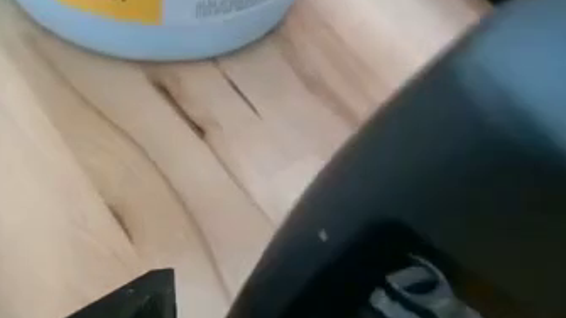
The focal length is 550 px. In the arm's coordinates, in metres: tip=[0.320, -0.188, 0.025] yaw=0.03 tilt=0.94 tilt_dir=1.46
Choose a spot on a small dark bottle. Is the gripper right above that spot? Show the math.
Small dark bottle: pixel (500, 217)
Where the gripper would land: (330, 290)
Offset right in the image ≈ 0.003 m
Offset up in the image ≈ -0.014 m (measured parallel to the ground, though from here the point appears above the landing spot)
Image right, in the arm's axes = (cos(yaw), sin(yaw)) = (cos(0.03), sin(0.03)) = (1.000, 0.030)
Image up, in the arm's axes = (-sin(yaw), cos(yaw)) = (-0.030, 1.000)
Move = offset right × image right + offset up × image up = 0.003 × (1.000, 0.030) + (-0.014) × (-0.030, 1.000) = (0.003, -0.014) m
New position = tip + move = (0.320, -0.188) + (0.003, -0.014) = (0.323, -0.202) m
Length of the move = √(0.003² + (-0.014)²) = 0.014 m
Lined up (within 0.02 m)? 0.014 < 0.02, so yes
